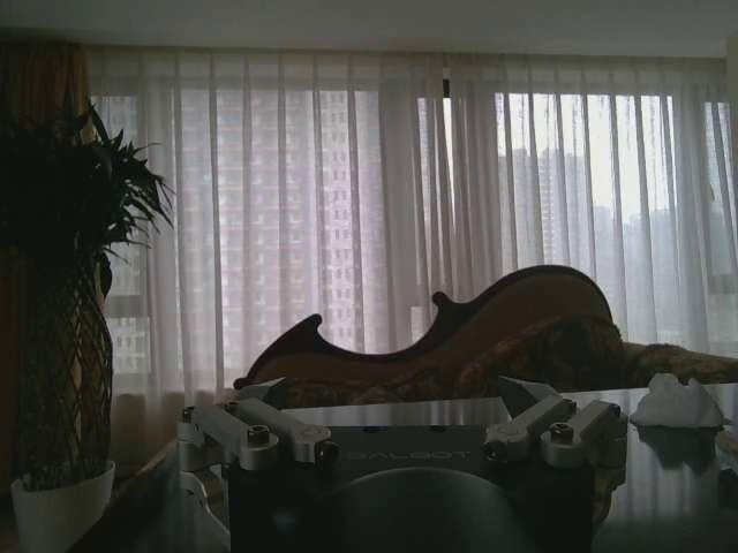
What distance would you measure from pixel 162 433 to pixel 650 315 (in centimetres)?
288.6

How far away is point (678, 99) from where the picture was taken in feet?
9.141

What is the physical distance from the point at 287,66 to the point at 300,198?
0.750 m

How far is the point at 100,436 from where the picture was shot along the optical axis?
1774 millimetres

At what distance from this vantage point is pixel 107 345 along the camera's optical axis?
177.7cm

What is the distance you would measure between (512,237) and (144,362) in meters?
2.171

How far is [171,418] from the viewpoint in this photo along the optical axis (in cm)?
229.3

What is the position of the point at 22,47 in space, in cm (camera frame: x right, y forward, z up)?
(-170.9, 223.3, 115.3)

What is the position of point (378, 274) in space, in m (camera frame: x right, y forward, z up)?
(0.056, 2.548, 0.035)

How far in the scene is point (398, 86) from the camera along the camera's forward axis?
8.512 ft

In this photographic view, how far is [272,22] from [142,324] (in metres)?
1.663

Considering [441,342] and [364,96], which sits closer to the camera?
[441,342]

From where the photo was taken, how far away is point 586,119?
2723 mm

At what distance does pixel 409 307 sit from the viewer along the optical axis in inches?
100.90

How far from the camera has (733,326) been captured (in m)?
2.767

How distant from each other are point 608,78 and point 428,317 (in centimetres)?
183.8

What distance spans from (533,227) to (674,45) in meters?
1.209

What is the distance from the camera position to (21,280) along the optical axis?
217.7 cm

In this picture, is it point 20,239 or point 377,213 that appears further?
point 377,213

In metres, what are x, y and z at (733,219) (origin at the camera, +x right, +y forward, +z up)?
(2.263, 2.774, 0.381)
